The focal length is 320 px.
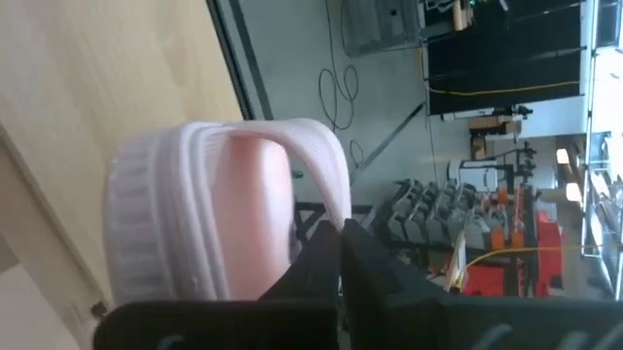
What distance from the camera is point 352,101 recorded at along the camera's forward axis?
2650mm

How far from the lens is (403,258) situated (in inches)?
122.38

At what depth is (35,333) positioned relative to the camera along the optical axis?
230 millimetres

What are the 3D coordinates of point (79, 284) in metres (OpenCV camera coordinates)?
(-0.187, 0.088, 0.253)

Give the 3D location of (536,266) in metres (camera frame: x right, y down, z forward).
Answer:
(1.696, 0.675, 2.327)

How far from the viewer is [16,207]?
0.729ft

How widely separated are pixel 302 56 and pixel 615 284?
5.06m

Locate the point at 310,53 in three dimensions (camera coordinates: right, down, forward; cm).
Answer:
(0.4, -82.3, 211.1)

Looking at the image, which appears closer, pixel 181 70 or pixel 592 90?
pixel 181 70

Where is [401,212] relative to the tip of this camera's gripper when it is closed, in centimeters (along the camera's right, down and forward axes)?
(88.2, 33.0, 294.8)

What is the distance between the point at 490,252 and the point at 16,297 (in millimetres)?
2832

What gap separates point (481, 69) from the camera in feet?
13.66

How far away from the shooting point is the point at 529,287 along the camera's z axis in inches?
95.70

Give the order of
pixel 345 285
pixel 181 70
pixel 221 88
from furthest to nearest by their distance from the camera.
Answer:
pixel 221 88, pixel 181 70, pixel 345 285

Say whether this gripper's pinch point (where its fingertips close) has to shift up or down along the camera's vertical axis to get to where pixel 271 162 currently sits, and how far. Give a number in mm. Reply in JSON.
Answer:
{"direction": "up", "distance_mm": 24}

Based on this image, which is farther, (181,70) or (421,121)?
(421,121)

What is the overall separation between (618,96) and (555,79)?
0.75 meters

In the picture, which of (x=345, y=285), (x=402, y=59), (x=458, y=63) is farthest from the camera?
(x=458, y=63)

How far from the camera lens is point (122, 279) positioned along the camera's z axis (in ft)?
0.30

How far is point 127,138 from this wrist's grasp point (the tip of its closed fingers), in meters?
0.21

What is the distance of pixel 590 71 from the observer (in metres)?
3.79

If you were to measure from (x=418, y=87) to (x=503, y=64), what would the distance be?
42.17 inches

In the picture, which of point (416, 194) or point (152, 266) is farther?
point (416, 194)

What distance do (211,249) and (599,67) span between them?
5214 millimetres

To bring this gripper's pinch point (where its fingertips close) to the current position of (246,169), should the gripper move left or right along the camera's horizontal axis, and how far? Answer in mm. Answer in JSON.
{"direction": "left", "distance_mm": 35}

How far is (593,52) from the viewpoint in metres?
3.69

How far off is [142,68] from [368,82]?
9.380 ft
